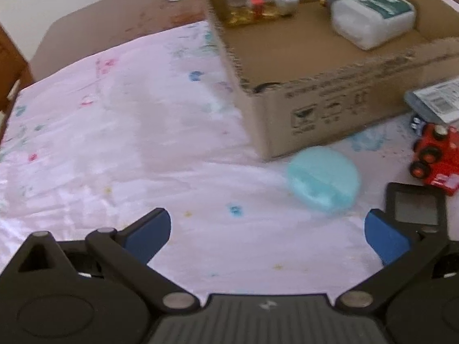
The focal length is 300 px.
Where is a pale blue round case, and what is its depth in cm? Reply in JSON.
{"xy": [324, 180], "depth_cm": 21.3}
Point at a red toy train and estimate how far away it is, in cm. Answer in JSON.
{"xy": [444, 157], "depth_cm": 19.3}
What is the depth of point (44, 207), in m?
0.227
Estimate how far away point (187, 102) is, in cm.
30.3
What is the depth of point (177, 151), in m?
0.262
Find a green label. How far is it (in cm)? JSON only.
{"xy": [389, 4], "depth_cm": 29.6}
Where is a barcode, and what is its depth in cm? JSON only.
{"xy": [450, 100], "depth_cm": 22.8}
